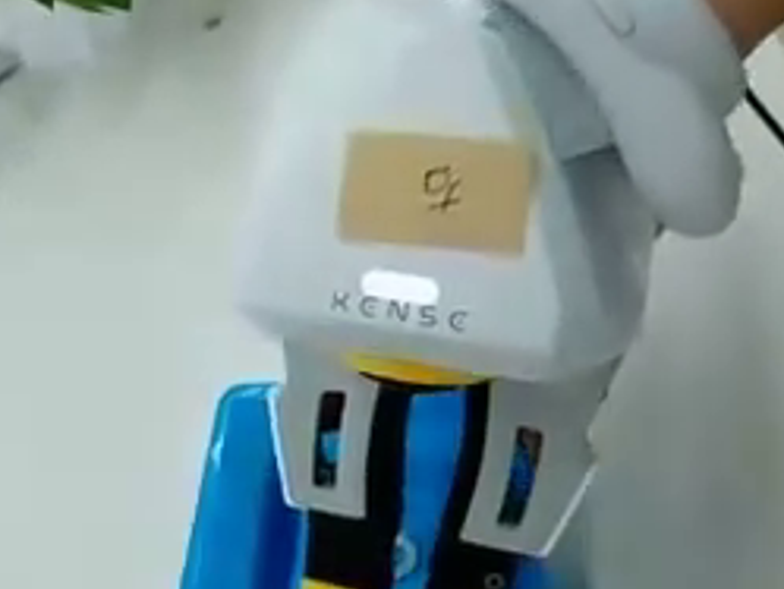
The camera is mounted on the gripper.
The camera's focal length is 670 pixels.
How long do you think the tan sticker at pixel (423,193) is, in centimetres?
~2.5 centimetres
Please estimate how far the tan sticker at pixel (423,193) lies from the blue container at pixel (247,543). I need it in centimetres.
~20.3 centimetres
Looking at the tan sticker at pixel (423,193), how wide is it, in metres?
~0.015 metres
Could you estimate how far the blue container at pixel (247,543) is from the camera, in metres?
~0.250 metres
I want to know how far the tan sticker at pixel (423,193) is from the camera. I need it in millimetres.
~87 millimetres
